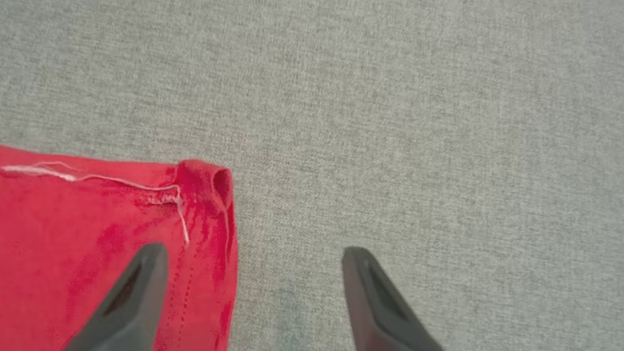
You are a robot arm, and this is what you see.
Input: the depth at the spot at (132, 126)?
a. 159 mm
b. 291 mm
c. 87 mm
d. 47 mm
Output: a. 159 mm
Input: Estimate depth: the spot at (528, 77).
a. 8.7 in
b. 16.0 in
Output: a. 8.7 in
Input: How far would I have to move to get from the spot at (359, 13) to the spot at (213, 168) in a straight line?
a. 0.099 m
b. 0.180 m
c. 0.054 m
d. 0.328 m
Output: a. 0.099 m
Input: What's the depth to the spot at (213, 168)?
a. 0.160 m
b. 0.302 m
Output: a. 0.160 m
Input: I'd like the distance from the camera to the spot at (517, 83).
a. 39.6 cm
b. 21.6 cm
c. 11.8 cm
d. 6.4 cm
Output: b. 21.6 cm
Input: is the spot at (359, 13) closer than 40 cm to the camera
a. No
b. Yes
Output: b. Yes
